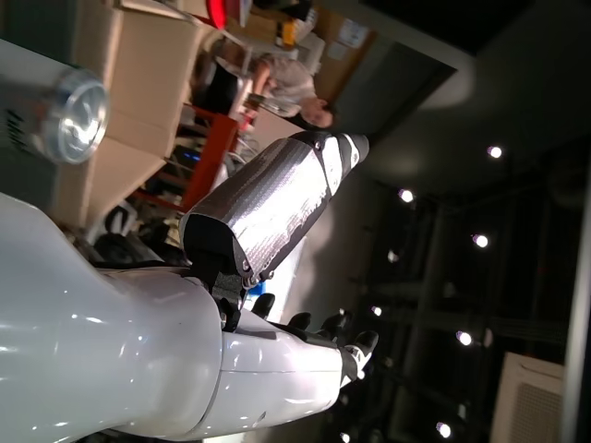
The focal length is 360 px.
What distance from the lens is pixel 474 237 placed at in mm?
4491

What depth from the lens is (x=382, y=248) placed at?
205.36 inches

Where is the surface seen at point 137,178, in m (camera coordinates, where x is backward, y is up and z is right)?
(-0.419, 0.053, -0.187)

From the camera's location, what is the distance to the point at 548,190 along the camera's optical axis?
380.8 cm

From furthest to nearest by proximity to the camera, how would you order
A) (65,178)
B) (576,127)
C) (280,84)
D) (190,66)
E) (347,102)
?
(347,102)
(576,127)
(280,84)
(190,66)
(65,178)

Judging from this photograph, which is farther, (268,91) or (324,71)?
(324,71)

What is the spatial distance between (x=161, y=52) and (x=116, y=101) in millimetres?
90

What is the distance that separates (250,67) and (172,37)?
193.3 centimetres

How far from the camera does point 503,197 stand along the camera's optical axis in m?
4.271

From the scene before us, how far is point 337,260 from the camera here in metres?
5.057

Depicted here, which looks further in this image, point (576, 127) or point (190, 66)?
point (576, 127)

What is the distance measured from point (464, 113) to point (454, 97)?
238 millimetres

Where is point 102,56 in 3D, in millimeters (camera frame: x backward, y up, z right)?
(-249, 116, -136)

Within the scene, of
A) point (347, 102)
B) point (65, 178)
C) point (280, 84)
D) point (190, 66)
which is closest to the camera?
point (65, 178)

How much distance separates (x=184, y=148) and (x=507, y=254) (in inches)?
151.34

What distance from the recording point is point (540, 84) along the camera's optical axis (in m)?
3.273

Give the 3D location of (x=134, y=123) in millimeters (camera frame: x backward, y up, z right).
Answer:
(-478, 134, -218)

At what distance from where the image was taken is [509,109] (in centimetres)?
358.3

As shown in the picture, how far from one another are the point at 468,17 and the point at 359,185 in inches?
91.86

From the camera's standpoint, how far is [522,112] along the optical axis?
356.1 centimetres

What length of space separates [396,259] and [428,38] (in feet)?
9.864

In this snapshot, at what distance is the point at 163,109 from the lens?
0.467 metres

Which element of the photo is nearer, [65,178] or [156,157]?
[65,178]
